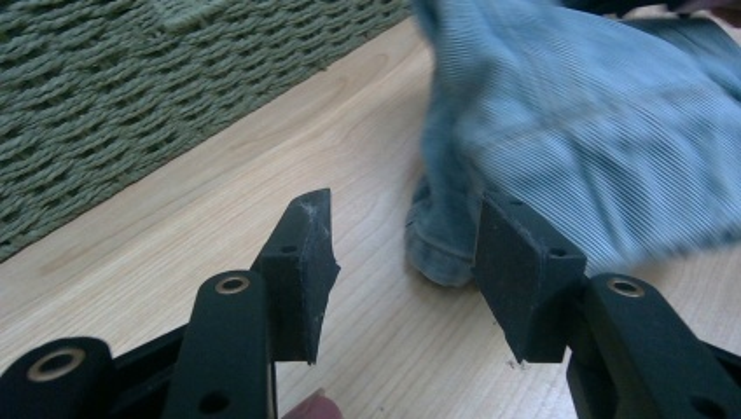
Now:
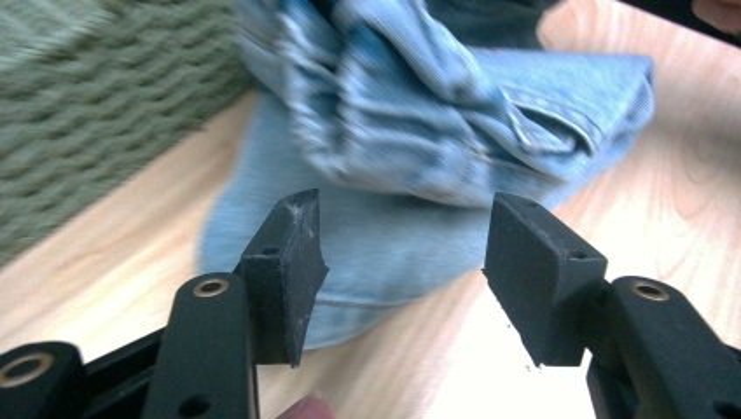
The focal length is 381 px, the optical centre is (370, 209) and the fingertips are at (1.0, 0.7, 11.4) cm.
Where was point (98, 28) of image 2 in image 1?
out of view
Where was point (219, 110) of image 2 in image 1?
[339, 57]
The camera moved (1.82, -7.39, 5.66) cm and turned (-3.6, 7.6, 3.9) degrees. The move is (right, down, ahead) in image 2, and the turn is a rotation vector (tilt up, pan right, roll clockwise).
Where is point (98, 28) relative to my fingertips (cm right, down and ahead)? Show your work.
Same point in image 1: out of view, so can't triangulate
Estimated depth ≈ 14.9 cm
Right of the camera ≈ -10.8 cm
Down from the camera ≈ -7.2 cm
From the fingertips = (right, down, depth) - fingertips = (-10.8, -7.2, 14.9) - (1.0, 0.7, 11.4) = (-11.8, -7.9, 3.5) cm
Would closing now pinch that exact spot? no
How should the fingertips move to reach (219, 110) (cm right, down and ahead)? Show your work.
Same point in image 1: (339, 57)
Lens distortion: small
Without the rotation = (339, 57) rotated by (3.6, -7.6, -3.9) degrees = (274, 29)
Shift in y = 29 - 110 = -81 px
Pixels from centre = 29 - 209 = -180 px
Depth = (focal length · move down - pixels from centre · move ahead) / shift = (381 · (-7.39) - (-180) · 5.66) / (-81) = (-2815.59 - (-1018.8)) / (-81) = -1796.79 / (-81) = 22.2 cm
Right of the camera = (x - centre x) · depth / focal length = (219 - 370) · 22.2 / 381 = -8.8 cm
Down from the camera = (y - centre y) · depth / focal length = (110 - 209) · 22.2 / 381 = -5.8 cm
From the fingertips = (right, down, depth) - fingertips = (-8.8, -5.8, 22.2) - (1.0, 0.7, 11.4) = (-9.8, -6.5, 10.8) cm
Would closing now pinch that exact spot? no
